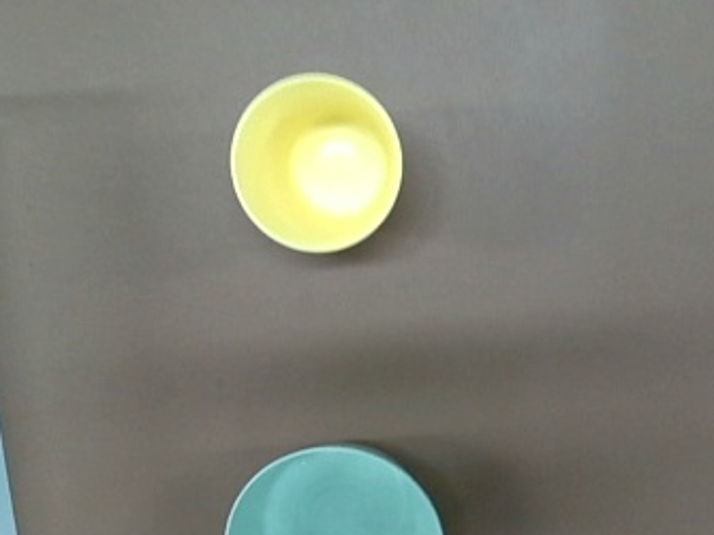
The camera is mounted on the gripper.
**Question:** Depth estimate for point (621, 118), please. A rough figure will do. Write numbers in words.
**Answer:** Four hundred forty-three millimetres.

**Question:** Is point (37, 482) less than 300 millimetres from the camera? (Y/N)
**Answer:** N.

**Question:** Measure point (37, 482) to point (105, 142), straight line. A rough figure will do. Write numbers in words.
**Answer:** Two hundred six millimetres.

